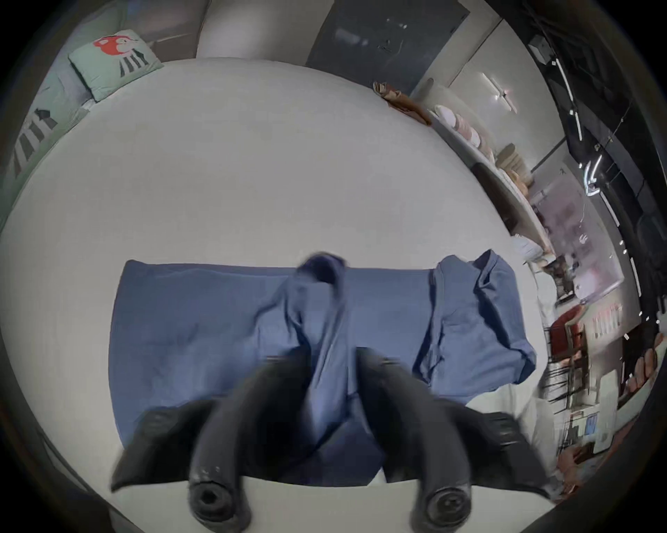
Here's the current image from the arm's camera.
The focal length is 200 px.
Is the surface at (159, 247) less than 5 centimetres out from the lens? Return a boolean. false
Work out how far the surface at (182, 238) is from the camera's viewpoint. No need to be exact. Write numbers in words. thirteen centimetres
How much distance separates the camera from the surface at (460, 122)? No need to be exact. Write numbers in words. one hundred eighty-one centimetres
How far is the surface at (399, 116) beyond the surface at (194, 240) as seen from the camera? No need to be exact. Write numbers in words. forty-nine centimetres
Hey, which is nearer the camera, the surface at (507, 231) or the surface at (289, 190)? the surface at (289, 190)
How far is it from the surface at (194, 240) over to the surface at (182, 238)? No need to be exact. Write numbers in words. one centimetre
